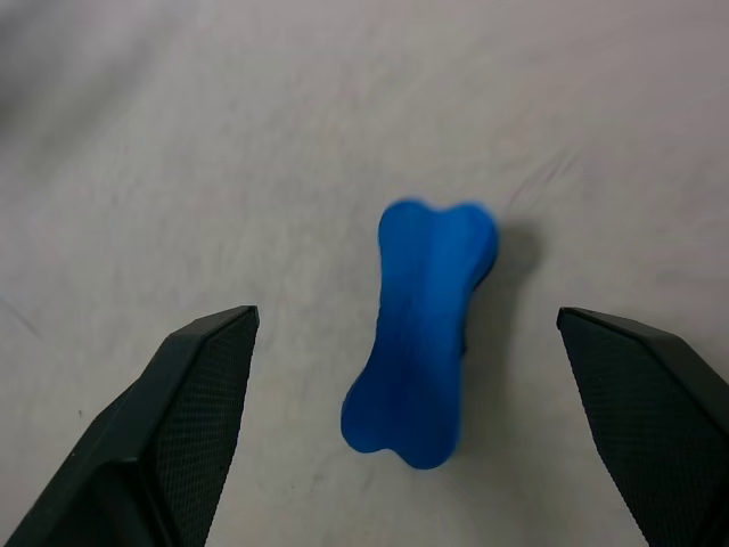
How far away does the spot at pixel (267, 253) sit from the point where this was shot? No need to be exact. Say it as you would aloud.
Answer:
eighteen centimetres
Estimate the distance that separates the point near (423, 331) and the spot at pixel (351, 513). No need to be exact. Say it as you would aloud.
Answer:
six centimetres
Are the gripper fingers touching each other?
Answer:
No, they're apart
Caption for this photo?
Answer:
A blue bone-shaped object lies on a pale surface, with two dark gripper fingers in view.
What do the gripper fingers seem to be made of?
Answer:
Plastic or rubber
